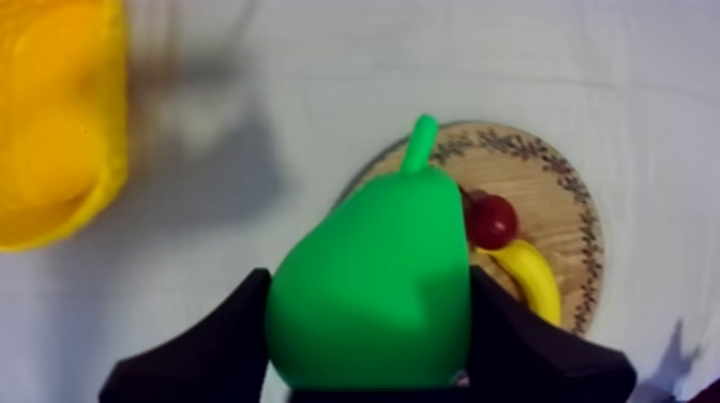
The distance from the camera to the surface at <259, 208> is 0.365 m.
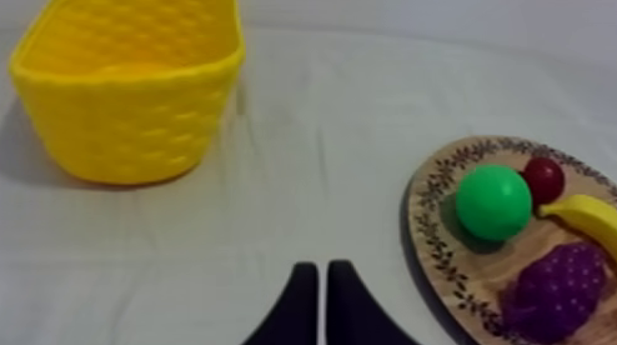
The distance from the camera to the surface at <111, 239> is 0.359 m.
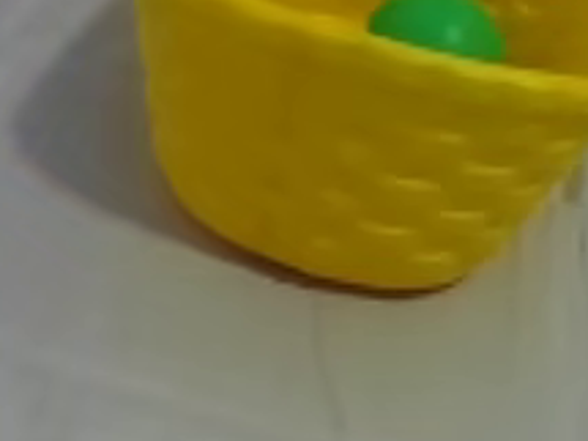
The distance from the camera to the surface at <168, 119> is 0.401 m.
